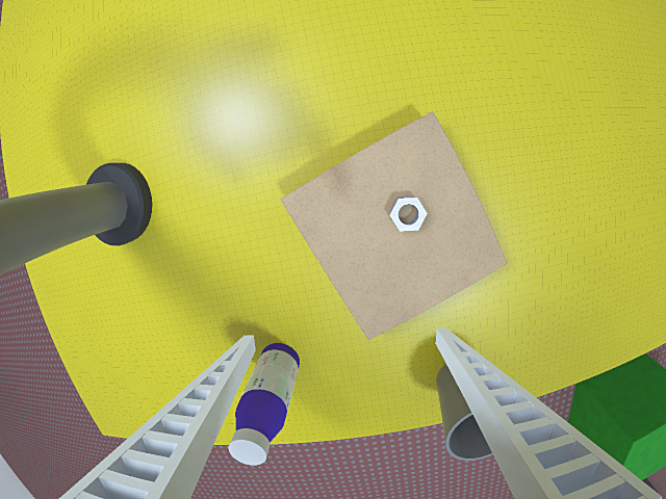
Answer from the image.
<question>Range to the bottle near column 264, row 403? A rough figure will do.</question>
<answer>26 cm</answer>
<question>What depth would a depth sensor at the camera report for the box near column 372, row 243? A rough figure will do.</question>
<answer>28 cm</answer>
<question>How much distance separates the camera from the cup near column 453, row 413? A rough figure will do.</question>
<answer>27 cm</answer>
